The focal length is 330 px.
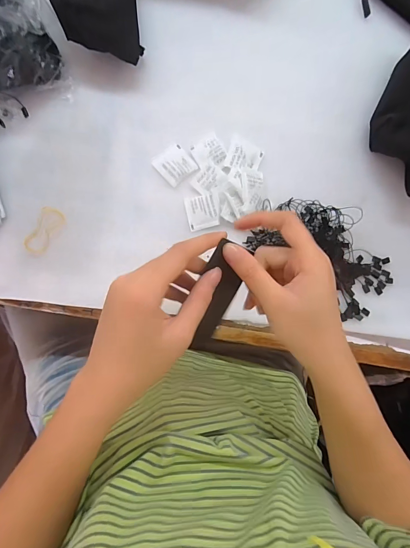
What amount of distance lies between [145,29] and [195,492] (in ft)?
1.613

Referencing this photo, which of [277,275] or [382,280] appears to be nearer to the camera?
[277,275]

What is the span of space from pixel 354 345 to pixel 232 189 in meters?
0.247

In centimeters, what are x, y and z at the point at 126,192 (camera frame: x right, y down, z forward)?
(-9.1, -9.4, 37.9)

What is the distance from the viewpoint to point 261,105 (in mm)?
409

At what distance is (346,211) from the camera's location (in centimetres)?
39.2

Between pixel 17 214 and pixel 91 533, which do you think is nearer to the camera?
pixel 91 533

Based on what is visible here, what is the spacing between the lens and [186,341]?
23.4cm

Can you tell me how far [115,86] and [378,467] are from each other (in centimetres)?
47.2

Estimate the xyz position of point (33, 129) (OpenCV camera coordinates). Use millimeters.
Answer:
(-198, -166, 375)

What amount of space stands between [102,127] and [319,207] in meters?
0.275

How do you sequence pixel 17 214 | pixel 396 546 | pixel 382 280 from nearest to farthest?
pixel 396 546, pixel 17 214, pixel 382 280

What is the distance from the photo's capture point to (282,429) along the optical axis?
1.170ft

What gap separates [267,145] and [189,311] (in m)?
0.270

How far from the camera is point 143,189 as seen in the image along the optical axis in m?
0.383

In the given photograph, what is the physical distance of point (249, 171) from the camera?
0.399 meters

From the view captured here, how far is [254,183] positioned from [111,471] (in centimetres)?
33.0

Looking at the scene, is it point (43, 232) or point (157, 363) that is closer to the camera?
point (157, 363)

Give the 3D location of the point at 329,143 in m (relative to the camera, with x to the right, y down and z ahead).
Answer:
(0.160, -0.167, 0.419)

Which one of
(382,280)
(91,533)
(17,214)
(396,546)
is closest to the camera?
(91,533)

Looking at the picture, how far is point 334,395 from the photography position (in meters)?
0.255

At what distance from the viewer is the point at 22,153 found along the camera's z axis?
0.371 m

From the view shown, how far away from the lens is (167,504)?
25.2 centimetres
